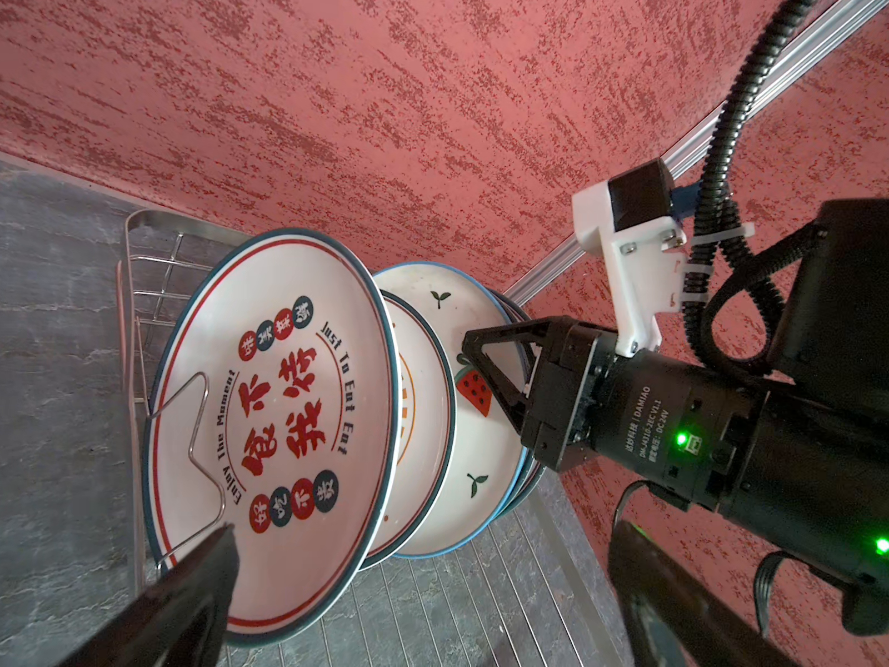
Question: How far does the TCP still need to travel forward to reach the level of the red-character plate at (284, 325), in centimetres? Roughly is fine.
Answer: roughly 15 cm

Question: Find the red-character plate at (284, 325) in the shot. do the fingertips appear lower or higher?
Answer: lower

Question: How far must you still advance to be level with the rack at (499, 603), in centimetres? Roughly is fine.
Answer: roughly 17 cm

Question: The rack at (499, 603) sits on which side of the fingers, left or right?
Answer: right

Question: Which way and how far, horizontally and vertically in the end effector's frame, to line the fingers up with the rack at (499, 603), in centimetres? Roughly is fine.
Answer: right by 8 cm, down by 33 cm

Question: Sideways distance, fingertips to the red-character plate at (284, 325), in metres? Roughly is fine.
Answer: left by 0.08 m

